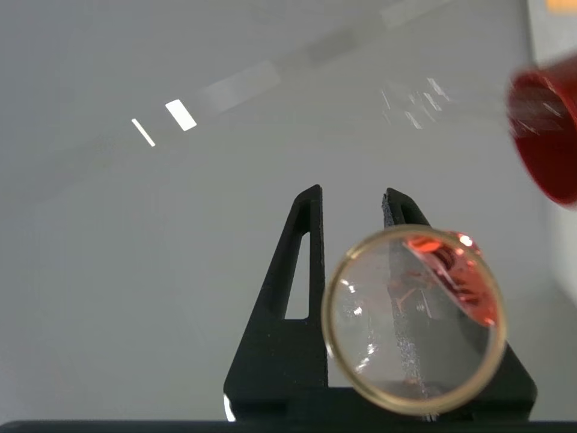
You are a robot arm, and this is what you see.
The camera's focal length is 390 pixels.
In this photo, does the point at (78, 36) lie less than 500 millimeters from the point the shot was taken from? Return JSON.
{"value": true}
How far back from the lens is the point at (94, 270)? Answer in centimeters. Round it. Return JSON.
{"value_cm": 48}
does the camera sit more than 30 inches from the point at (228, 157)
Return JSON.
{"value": false}
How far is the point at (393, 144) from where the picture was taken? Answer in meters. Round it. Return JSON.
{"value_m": 0.40}
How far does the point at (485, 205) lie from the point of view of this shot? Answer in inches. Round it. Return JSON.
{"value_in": 17}
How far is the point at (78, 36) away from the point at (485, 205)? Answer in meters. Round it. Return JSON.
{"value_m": 0.45}
